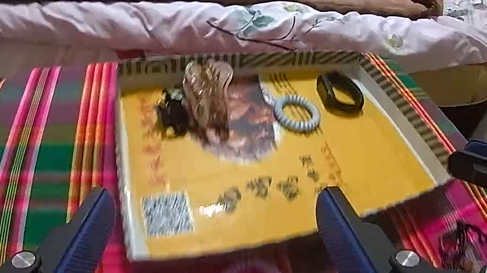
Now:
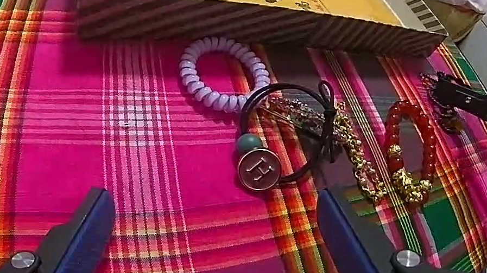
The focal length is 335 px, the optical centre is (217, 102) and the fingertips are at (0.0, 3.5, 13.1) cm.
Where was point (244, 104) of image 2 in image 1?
out of view
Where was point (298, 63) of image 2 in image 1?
[318, 260]
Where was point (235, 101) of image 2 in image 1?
out of view
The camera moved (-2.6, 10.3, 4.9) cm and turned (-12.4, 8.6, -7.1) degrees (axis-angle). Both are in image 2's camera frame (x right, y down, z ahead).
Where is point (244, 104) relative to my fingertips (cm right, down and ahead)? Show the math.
Match in image 1: out of view, so can't triangulate
Estimated depth ~ 17.2 cm
Right of the camera = (x - centre x) * depth / focal length = (244 - 217) * 17.2 / 335 = 1.4 cm
Down from the camera = (y - centre y) * depth / focal length = (104 - 102) * 17.2 / 335 = 0.1 cm
Offset = (right, down, depth) - fingertips = (1.4, 0.1, 17.2) - (0.0, 3.5, 13.1) = (1.4, -3.4, 4.1) cm
Between the fingers? no
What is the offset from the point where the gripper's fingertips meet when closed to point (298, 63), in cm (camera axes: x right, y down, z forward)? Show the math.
Match in image 1: (318, 260)
Lens distortion: too large to triangulate
Estimated depth ~ 21.9 cm
Right of the camera = (x - centre x) * depth / focal length = (298 - 217) * 21.9 / 335 = 5.3 cm
Down from the camera = (y - centre y) * depth / focal length = (63 - 102) * 21.9 / 335 = -2.5 cm
Offset = (right, down, depth) - fingertips = (5.3, -2.5, 21.9) - (0.0, 3.5, 13.1) = (5.3, -6.0, 8.8) cm
Between the fingers? no
